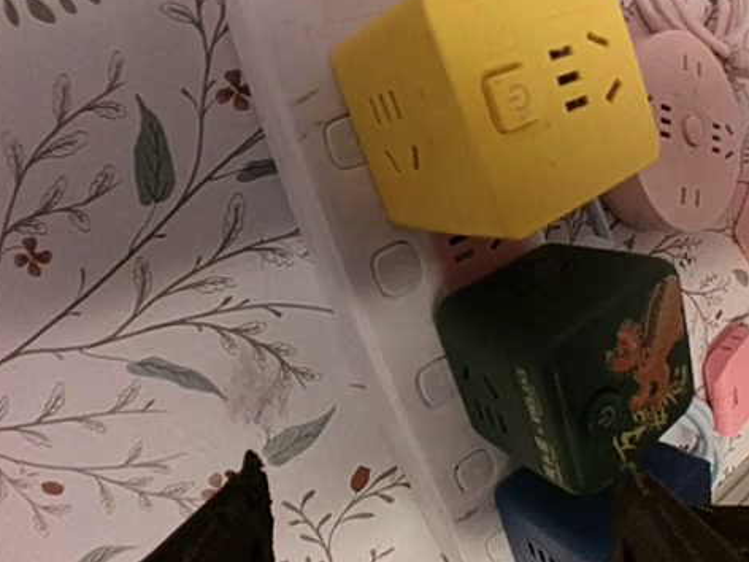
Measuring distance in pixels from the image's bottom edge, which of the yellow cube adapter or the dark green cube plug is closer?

the dark green cube plug

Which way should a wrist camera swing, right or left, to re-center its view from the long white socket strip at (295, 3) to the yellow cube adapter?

right

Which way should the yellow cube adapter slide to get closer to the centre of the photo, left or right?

left

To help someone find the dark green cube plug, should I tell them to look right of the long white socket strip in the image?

yes

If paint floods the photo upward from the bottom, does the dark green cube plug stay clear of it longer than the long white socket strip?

no

